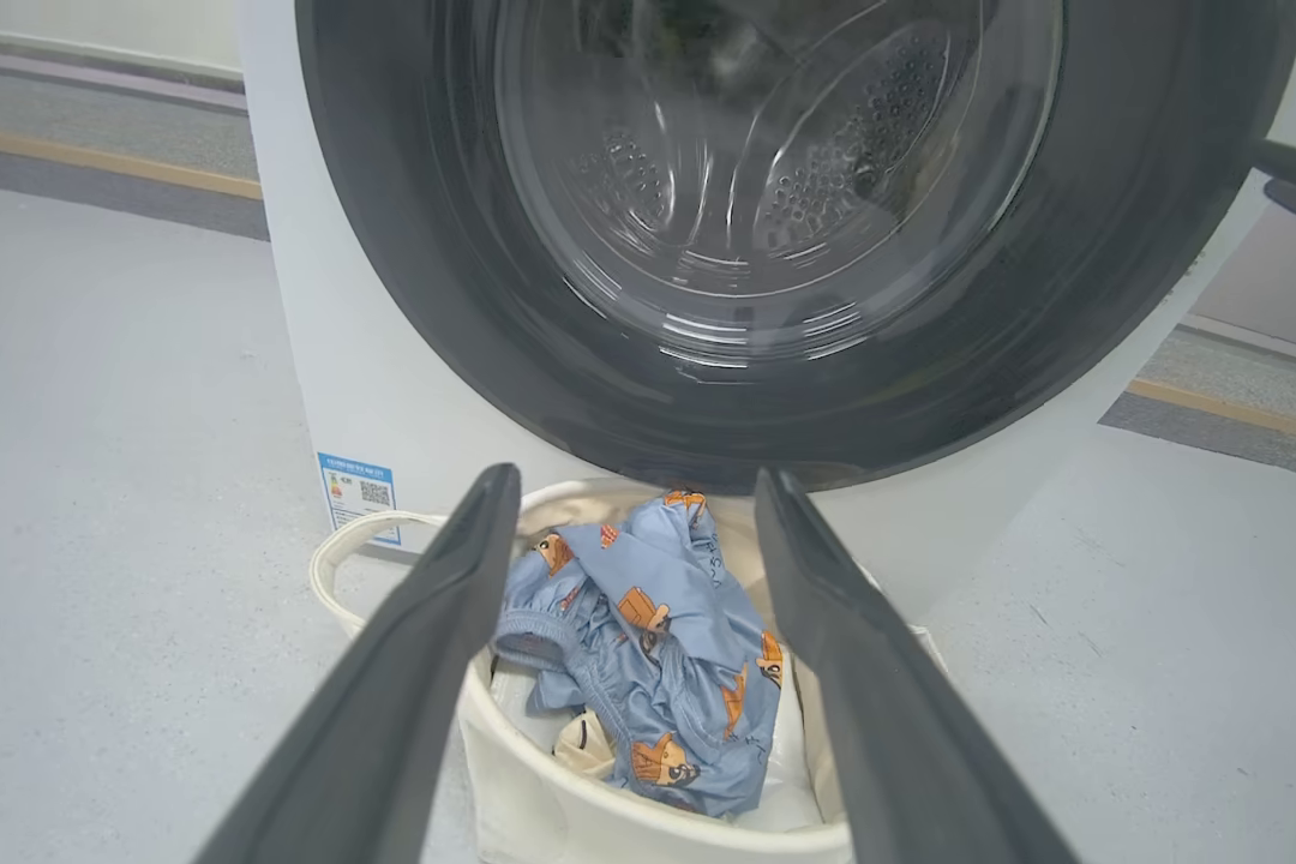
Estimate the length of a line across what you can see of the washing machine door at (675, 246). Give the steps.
True size ≈ 48.1 cm
Edges: (361, 246), (1200, 246)
Apparent size = 1200 - 361 = 839 px
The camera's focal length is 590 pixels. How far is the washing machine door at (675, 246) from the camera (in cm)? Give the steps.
Depth = focal length * true size / apparent size = 590 * 48.1 / 839 = 33.8 cm
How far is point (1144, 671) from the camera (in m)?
0.70
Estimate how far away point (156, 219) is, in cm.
114.9
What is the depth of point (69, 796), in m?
0.42
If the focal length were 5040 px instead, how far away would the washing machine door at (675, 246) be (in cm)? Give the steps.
Depth = focal length * true size / apparent size = 5040 * 48.1 / 839 = 288.9 cm
